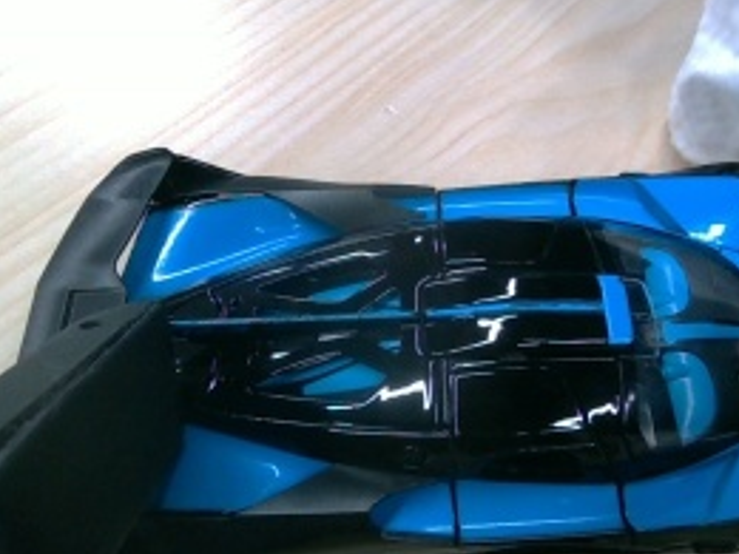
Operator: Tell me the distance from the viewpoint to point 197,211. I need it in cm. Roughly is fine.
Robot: Estimated at 10 cm.
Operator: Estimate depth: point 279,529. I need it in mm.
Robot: 83 mm.
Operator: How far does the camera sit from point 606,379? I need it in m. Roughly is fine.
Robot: 0.08 m from the camera.
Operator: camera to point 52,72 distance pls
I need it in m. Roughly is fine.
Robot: About 0.17 m.
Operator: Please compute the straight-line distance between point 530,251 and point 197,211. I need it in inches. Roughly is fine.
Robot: That's roughly 2 in.
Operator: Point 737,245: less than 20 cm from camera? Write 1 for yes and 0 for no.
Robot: 1
